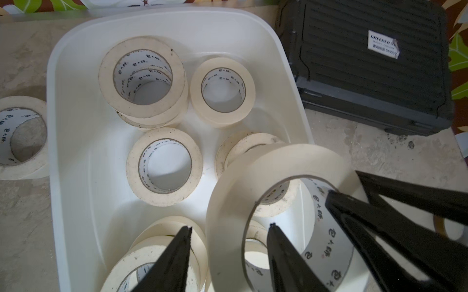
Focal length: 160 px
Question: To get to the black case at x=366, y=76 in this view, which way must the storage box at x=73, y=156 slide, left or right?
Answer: right

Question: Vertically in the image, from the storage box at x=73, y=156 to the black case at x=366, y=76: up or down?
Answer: up

